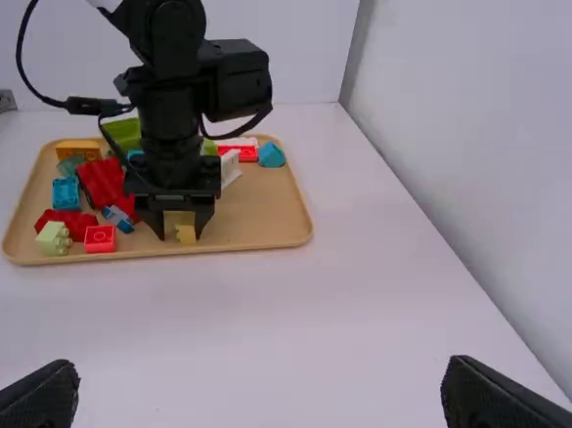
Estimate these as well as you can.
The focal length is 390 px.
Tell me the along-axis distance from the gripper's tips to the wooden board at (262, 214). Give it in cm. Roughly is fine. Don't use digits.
Forty-two centimetres.
